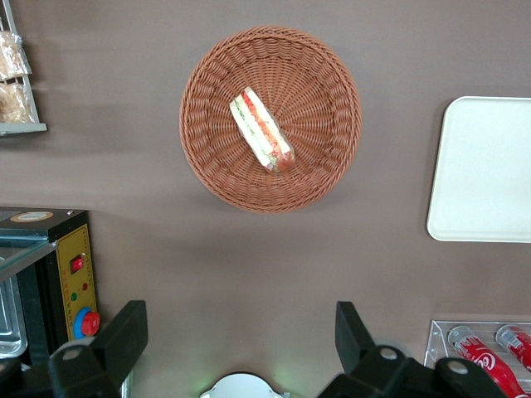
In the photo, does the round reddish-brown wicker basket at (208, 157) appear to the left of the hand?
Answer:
yes
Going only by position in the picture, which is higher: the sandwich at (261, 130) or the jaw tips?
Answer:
the sandwich at (261, 130)
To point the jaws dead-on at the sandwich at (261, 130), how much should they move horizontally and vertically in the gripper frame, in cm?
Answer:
0.5 cm to the right and 10.6 cm up
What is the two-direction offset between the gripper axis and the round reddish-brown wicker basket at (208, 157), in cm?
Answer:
8.9 cm to the left and 6.5 cm up
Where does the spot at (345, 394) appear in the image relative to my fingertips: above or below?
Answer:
below
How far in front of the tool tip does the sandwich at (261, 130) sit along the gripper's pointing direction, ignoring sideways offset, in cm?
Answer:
about 33.9 cm
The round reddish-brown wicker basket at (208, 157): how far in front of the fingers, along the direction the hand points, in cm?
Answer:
about 41.9 cm
